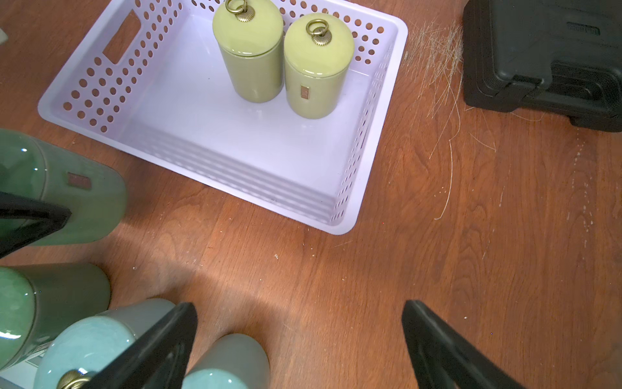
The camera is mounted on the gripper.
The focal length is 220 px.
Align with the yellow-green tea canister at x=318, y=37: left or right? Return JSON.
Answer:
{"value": "right"}
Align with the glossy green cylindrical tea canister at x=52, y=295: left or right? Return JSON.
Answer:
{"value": "left"}
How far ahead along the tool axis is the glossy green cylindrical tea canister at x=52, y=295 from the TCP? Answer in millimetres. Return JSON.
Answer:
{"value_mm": 70}
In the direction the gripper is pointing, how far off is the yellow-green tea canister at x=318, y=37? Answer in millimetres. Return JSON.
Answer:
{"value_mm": 211}
